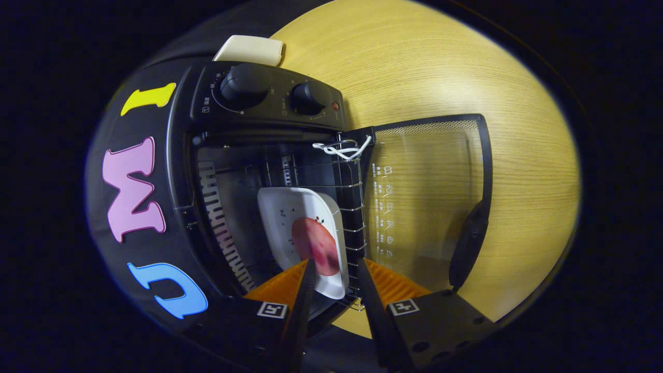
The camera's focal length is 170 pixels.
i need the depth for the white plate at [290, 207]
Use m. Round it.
0.20 m
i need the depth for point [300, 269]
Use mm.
129 mm
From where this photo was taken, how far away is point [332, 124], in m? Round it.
0.17 m
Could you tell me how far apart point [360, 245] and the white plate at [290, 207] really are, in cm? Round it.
10 cm
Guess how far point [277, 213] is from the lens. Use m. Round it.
0.22 m
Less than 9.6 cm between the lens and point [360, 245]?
no
